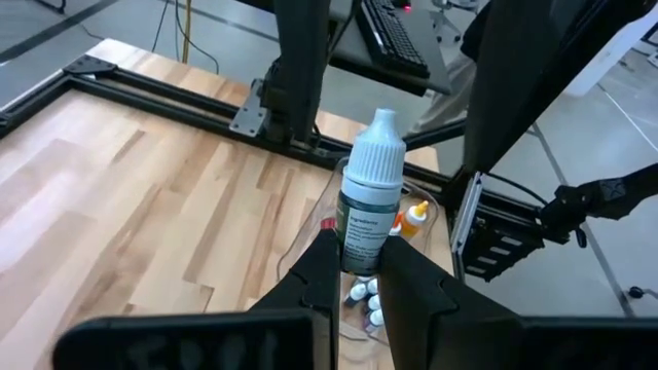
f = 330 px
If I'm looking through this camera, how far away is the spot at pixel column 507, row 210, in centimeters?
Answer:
Roughly 70.3cm from the viewpoint.
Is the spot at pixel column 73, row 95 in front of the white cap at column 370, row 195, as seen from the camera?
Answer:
nope
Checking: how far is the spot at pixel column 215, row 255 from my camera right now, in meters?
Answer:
The depth is 0.458m.
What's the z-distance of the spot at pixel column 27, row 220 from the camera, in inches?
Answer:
Depth: 16.3in.
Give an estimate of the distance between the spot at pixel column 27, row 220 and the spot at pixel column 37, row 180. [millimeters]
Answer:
67mm
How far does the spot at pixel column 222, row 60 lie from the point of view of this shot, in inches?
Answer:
The spot at pixel column 222, row 60 sits about 89.2in away.
